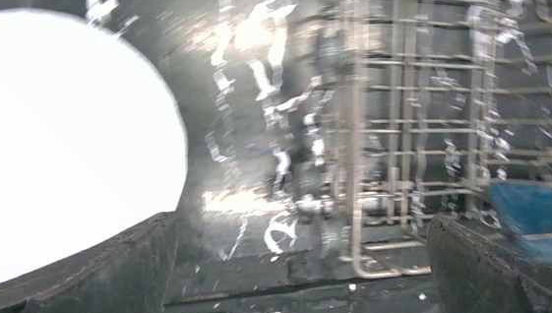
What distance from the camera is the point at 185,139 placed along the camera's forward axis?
344 millimetres

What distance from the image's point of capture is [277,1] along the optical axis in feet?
1.138

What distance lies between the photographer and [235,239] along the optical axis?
0.362 meters

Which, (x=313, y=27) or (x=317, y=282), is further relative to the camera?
(x=317, y=282)

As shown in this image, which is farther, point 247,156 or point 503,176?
point 503,176

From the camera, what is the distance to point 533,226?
289 millimetres

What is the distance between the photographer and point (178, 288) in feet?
1.181

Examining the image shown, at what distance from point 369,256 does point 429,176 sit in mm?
94

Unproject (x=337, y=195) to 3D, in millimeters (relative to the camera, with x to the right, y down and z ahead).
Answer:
(56, 35, 374)

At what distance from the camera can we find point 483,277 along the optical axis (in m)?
0.098

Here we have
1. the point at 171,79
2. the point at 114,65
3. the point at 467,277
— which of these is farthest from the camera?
the point at 171,79

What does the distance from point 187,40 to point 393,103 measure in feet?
0.596

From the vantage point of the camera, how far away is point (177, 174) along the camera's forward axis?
338 millimetres

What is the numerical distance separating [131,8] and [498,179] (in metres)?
0.364

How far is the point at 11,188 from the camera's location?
12.32 inches

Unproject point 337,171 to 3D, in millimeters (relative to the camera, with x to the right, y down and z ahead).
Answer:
(55, 14, 373)

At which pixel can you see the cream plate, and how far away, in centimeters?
[27,141], 31.6 centimeters

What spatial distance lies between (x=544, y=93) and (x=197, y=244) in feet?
1.202
